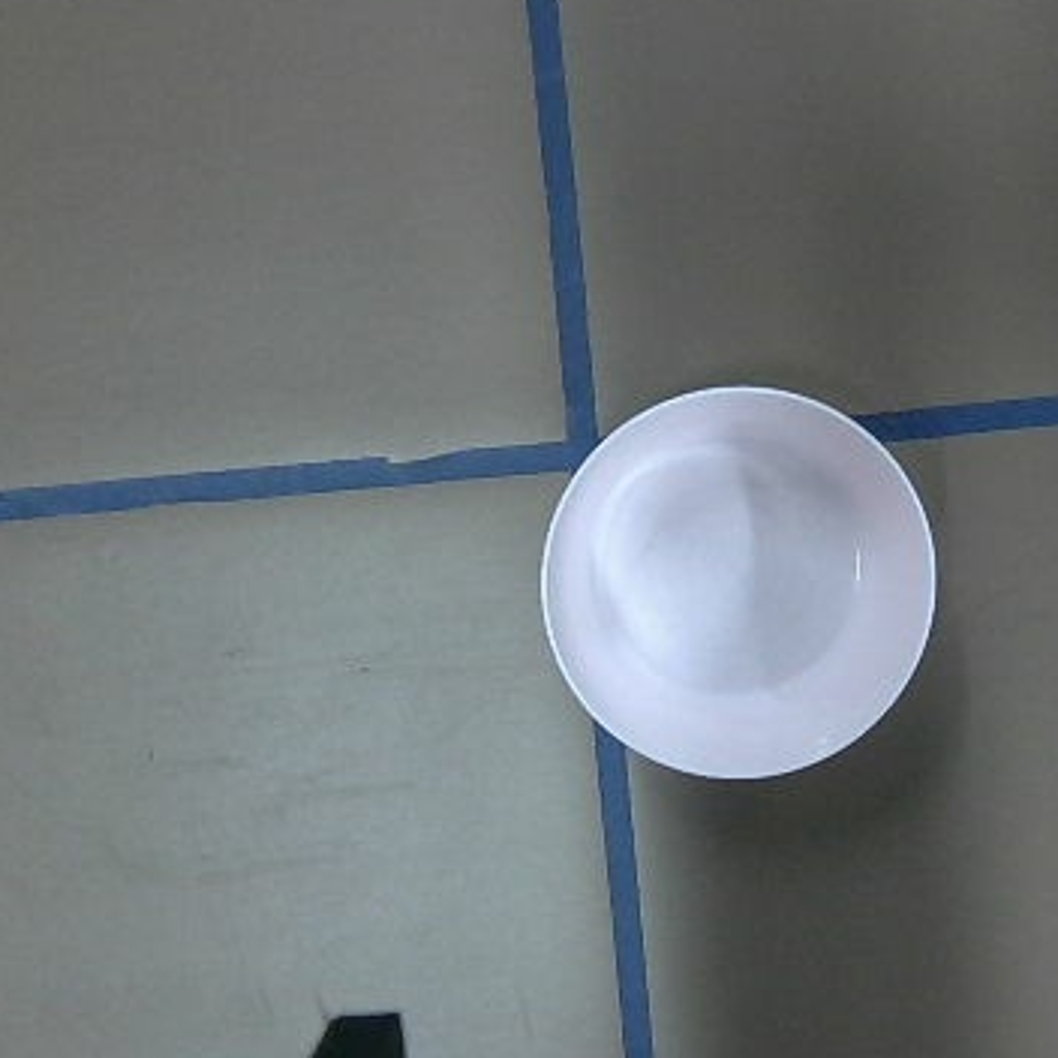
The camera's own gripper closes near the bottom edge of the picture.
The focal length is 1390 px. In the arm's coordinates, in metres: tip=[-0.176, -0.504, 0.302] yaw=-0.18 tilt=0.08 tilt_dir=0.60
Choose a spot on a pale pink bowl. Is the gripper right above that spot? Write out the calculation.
Pale pink bowl: pixel (743, 578)
Going straight down, the gripper lands at: (708, 657)
Offset right in the image ≈ 0.013 m
Offset up in the image ≈ 0.026 m
Image right, in the arm's axes = (cos(yaw), sin(yaw)) = (cos(-0.18), sin(-0.18)) = (0.984, -0.179)
Image up, in the arm's axes = (-sin(yaw), cos(yaw)) = (0.179, 0.984)
Move = offset right × image right + offset up × image up = 0.013 × (0.984, -0.179) + 0.026 × (0.179, 0.984) = (0.017, 0.023) m
Goal = tip + move = (-0.176, -0.504) + (0.017, 0.023) = (-0.159, -0.481) m
Distance to move = √(0.017² + 0.023²) = 0.029 m
Lined up (within 0.02 m)? 0.029 ≥ 0.02, so no
